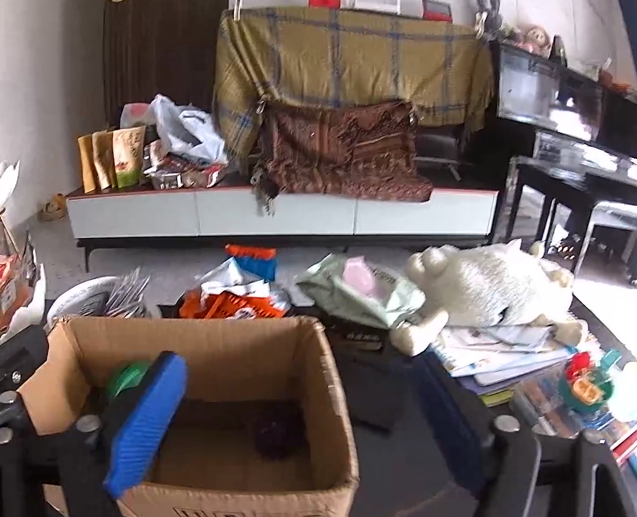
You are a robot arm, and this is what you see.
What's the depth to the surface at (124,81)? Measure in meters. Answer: 1.345 meters
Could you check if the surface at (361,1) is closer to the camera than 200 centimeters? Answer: yes
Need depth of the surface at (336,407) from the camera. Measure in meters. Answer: 0.186 meters
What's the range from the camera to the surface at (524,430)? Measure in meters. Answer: 0.069 meters
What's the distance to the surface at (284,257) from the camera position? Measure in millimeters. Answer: 1423 millimeters
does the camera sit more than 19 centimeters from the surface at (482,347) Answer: yes
